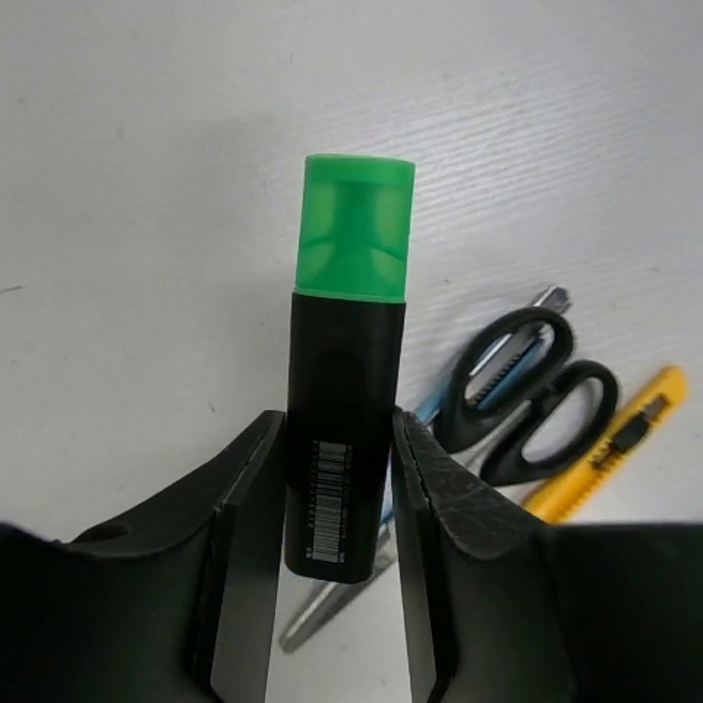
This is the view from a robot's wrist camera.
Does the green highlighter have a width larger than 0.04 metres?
No.
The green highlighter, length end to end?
~0.100 metres.
